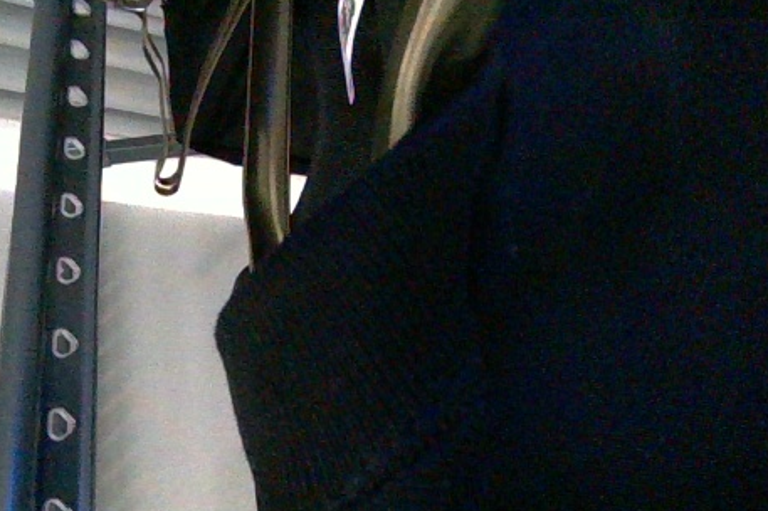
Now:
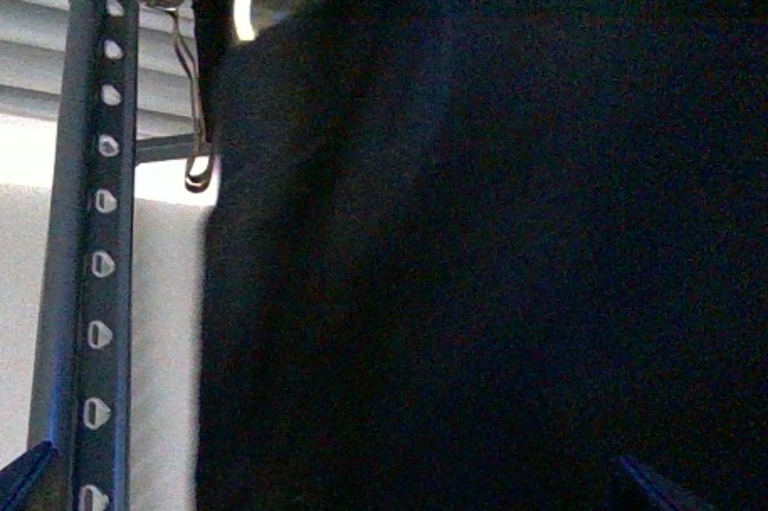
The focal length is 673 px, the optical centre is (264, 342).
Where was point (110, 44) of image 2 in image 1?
[76, 44]
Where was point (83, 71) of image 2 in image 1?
[48, 71]
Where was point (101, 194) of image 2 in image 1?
[64, 196]
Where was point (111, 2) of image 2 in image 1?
[78, 1]
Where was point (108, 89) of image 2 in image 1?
[74, 91]
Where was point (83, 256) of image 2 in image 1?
[43, 259]
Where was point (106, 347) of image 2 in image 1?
[66, 352]
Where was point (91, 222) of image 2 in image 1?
[53, 225]
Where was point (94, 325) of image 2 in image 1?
[54, 329]
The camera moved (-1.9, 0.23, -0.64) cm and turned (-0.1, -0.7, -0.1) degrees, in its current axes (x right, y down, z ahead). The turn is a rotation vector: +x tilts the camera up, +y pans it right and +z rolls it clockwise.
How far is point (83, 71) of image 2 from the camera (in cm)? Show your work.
In image 1: (48, 71)
Lens distortion: small
Without the rotation = (48, 71) rotated by (0.1, 0.7, 0.1) degrees = (57, 70)
Parallax in x = 57 - 83 = -26 px
Pixels from centre = 57 - 264 = -207 px
Depth = (focal length * move right - pixels from centre * move ahead) / parallax = (673 * (-1.9) - (-207) * (-0.64)) / (-26) = (-1278.7 - 132.48) / (-26) = -1411.18 / (-26) = 54.3 cm
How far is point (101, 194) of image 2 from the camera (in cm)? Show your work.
In image 1: (64, 196)
Lens distortion: small
Without the rotation = (64, 196) rotated by (0.1, 0.7, 0.1) degrees = (73, 195)
Parallax in x = 73 - 101 = -28 px
Pixels from centre = 73 - 264 = -191 px
Depth = (focal length * move right - pixels from centre * move ahead) / parallax = (673 * (-1.9) - (-191) * (-0.64)) / (-28) = (-1278.7 - 122.24) / (-28) = -1400.94 / (-28) = 50.0 cm
